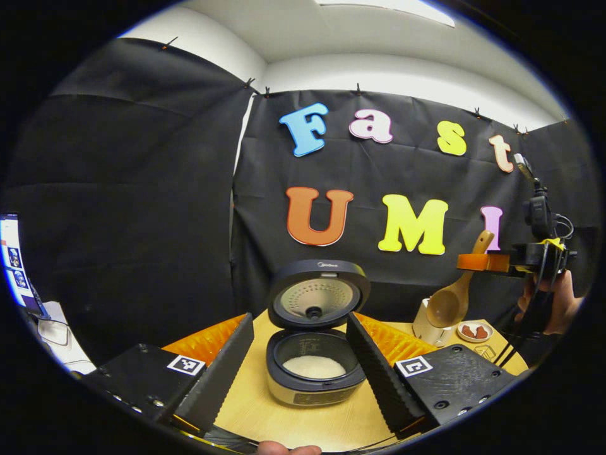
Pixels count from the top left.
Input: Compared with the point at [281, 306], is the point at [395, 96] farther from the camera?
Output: Yes.
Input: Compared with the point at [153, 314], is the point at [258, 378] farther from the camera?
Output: No.
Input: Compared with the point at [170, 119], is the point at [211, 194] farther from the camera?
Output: Yes.
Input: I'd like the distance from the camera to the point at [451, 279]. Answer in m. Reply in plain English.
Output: Looks like 0.795 meters.
